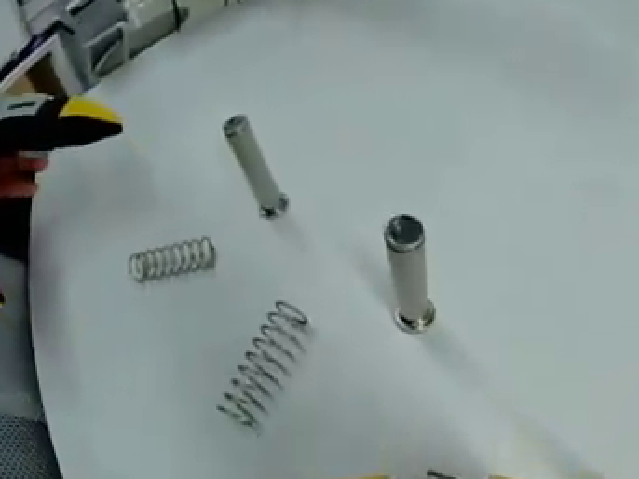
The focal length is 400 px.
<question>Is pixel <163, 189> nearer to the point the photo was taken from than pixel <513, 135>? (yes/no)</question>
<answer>No</answer>
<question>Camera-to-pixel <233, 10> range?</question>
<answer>Approximately 48.5 cm</answer>
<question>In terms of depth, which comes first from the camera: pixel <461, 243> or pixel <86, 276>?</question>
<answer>Pixel <461, 243></answer>
